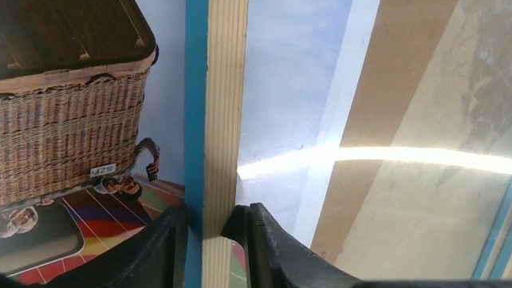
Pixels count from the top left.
Q1. Compared with the jaws, is the small tag on the left or the right?
A1. Left

Q2. how much distance between gripper fingers and the wood strip at 233,5
A2. 8.2 cm

Q3. What depth would a depth sensor at the camera report for the small tag?
A3. 13.2 cm

